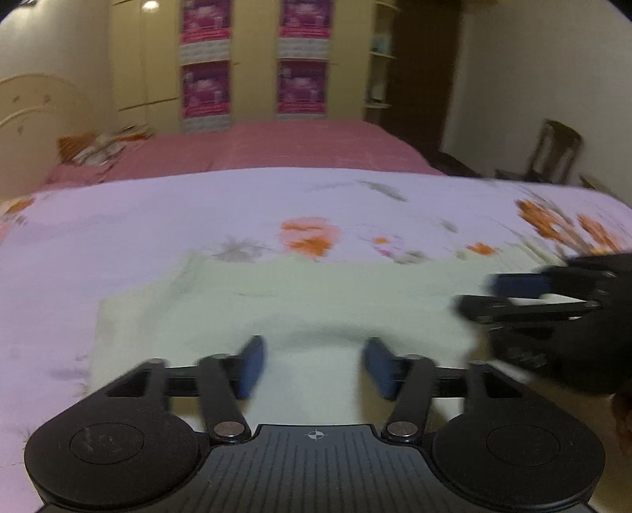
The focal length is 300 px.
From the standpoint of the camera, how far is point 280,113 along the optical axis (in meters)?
2.13

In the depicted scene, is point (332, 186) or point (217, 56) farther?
point (217, 56)

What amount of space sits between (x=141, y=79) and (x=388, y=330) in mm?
2570

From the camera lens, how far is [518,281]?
0.545 ft

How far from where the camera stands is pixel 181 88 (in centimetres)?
178.8

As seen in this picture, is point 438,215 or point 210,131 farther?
point 210,131

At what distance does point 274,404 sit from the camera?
0.13 meters

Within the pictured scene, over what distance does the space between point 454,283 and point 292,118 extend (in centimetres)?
236.9

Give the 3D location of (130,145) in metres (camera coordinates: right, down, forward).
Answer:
(-1.221, -0.837, 1.504)

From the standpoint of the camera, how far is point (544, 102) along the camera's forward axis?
5.304 ft

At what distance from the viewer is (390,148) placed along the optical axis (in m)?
1.39

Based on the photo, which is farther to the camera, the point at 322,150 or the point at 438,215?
the point at 322,150

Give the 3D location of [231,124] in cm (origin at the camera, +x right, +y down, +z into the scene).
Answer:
(-70.1, -120.4, 209.8)

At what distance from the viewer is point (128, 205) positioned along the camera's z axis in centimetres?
28.4

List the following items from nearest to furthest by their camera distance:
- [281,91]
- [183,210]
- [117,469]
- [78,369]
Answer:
[117,469] → [78,369] → [183,210] → [281,91]

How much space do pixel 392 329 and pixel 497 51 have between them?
3.34m

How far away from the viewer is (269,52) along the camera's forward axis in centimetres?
177.3

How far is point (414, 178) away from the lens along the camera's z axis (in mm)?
384

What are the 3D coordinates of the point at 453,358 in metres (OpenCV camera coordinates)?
(0.076, 0.047, 0.150)

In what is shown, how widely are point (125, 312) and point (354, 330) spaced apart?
0.15 metres

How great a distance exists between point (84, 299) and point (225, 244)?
13.0cm

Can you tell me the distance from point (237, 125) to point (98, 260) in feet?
5.52

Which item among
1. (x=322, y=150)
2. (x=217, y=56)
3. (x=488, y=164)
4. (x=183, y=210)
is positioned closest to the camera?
(x=183, y=210)
